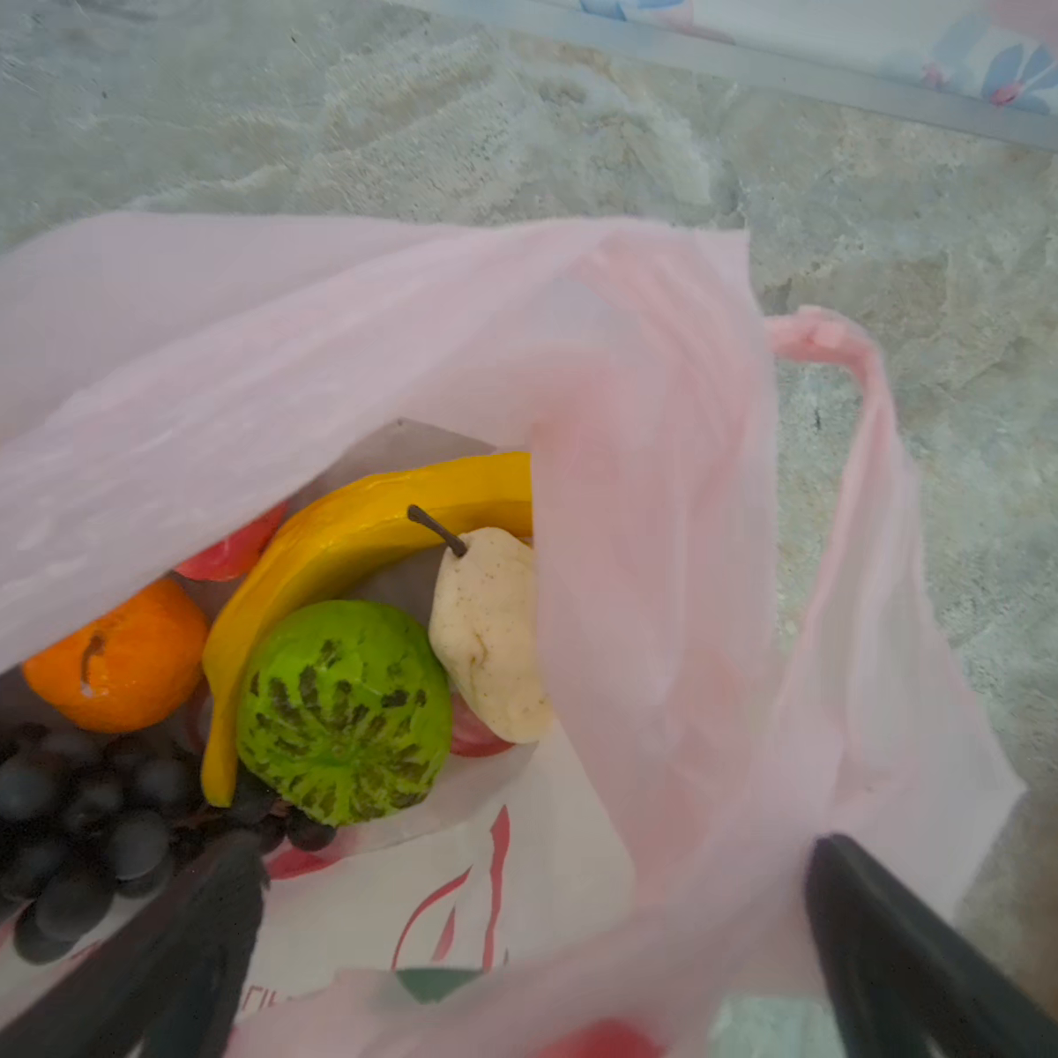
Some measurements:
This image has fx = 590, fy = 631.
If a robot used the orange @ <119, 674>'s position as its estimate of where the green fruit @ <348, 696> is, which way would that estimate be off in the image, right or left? Left.
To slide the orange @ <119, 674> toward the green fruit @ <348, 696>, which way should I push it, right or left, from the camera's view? Right.
